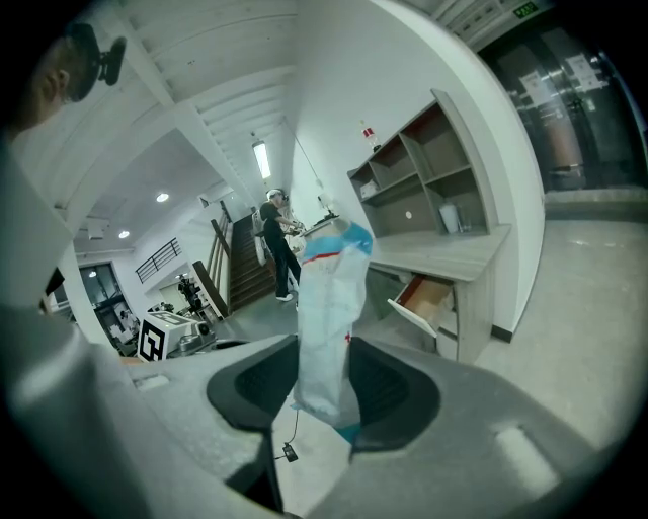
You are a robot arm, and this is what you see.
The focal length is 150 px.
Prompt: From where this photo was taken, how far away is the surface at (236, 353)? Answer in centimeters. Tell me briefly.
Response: It's 6.9 centimetres away.

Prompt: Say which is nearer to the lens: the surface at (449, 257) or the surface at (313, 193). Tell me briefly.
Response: I'd say the surface at (449, 257).

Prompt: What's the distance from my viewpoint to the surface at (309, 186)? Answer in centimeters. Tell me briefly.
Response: Approximately 246.9 centimetres.

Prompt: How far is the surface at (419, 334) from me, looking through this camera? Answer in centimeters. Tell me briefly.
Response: Roughly 98.9 centimetres.

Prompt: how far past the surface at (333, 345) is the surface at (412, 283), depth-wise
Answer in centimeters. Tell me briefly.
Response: The surface at (412, 283) is farther by 50.5 centimetres.

